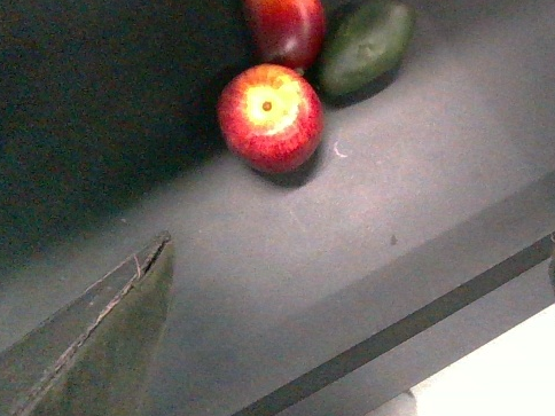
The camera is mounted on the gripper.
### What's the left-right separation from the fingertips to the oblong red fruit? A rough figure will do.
0.04 metres to the left

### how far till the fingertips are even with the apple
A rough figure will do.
0.20 metres

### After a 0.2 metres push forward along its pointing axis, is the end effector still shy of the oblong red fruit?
yes

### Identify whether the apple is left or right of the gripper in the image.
left

